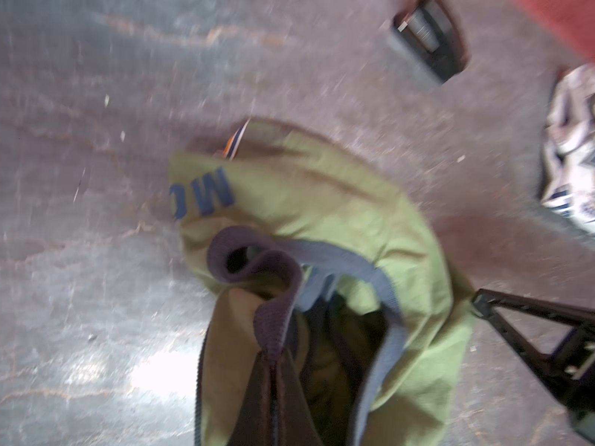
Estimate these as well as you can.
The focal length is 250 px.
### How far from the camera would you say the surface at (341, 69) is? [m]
0.298

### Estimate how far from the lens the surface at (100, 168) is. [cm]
19.1

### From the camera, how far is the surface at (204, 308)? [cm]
22.2

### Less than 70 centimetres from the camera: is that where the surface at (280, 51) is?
Yes

